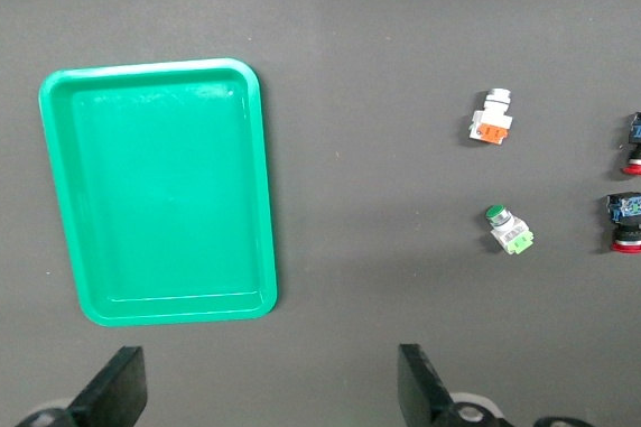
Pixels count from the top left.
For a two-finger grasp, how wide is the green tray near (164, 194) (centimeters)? About 26.8 cm across.
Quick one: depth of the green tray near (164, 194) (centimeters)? Around 56.8 cm.
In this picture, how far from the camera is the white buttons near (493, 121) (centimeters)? The white buttons near (493, 121) sits about 51.9 cm away.
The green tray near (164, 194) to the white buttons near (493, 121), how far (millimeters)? They're about 422 mm apart.
